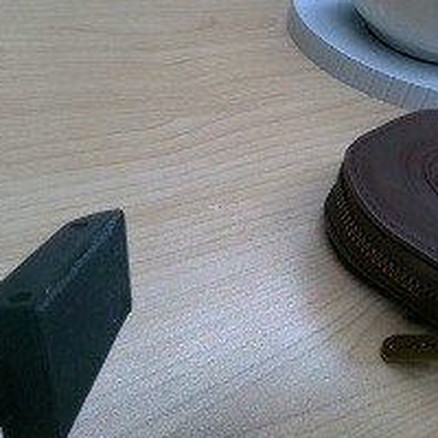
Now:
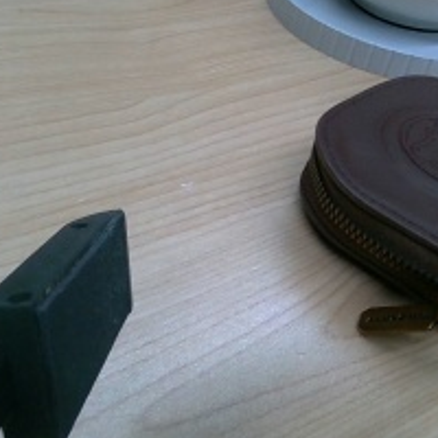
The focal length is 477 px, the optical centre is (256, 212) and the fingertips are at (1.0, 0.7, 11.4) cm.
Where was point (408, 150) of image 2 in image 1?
[432, 182]
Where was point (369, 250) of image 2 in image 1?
[394, 279]
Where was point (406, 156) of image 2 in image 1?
[430, 188]
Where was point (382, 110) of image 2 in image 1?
[406, 142]
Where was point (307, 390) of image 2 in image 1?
[334, 415]
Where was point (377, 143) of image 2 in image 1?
[403, 174]
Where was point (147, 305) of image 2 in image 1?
[177, 324]
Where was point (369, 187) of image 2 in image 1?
[396, 217]
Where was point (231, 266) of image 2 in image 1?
[257, 288]
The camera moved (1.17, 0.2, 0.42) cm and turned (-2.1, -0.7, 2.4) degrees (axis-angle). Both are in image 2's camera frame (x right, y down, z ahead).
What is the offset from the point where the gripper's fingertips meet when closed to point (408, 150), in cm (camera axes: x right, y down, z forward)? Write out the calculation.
In image 1: (432, 182)
Lens distortion: small
With the camera's turn undone = (432, 182) rotated by (2.1, 0.7, -2.4) degrees = (437, 157)
Shift in x = 437 - 408 = 29 px
Pixels from centre = 437 - 256 = 181 px
Depth = (focal length × move right - pixels from centre × move ahead) / shift = (477 × 1.17 - 181 × 0.42) / 29 = (558.09 - 76.02) / 29 = 482.07 / 29 = 16.6 cm
Right of the camera = (x - centre x) × depth / focal length = (408 - 256) × 16.6 / 477 = 5.3 cm
Down from the camera = (y - centre y) × depth / focal length = (150 - 212) × 16.6 / 477 = -2.2 cm
Offset = (right, down, depth) - fingertips = (5.3, -2.2, 16.6) - (1.0, 0.7, 11.4) = (4.3, -2.9, 5.2) cm
Would the fingertips close on that exact spot? no
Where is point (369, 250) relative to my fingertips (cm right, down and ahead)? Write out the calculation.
In image 1: (394, 279)
Lens distortion: small
With the camera's turn undone = (394, 279) rotated by (2.1, 0.7, -2.4) degrees = (402, 256)
Shift in x = 402 - 369 = 33 px
Pixels from centre = 402 - 256 = 146 px
Depth = (focal length × move right - pixels from centre × move ahead) / shift = (477 × 1.17 - 146 × 0.42) / 33 = (558.09 - 61.32) / 33 = 496.77 / 33 = 15.1 cm
Right of the camera = (x - centre x) × depth / focal length = (369 - 256) × 15.1 / 477 = 3.6 cm
Down from the camera = (y - centre y) × depth / focal length = (250 - 212) × 15.1 / 477 = 1.2 cm
Offset = (right, down, depth) - fingertips = (3.6, 1.2, 15.1) - (1.0, 0.7, 11.4) = (2.6, 0.5, 3.7) cm
Would the fingertips close on that exact spot? no
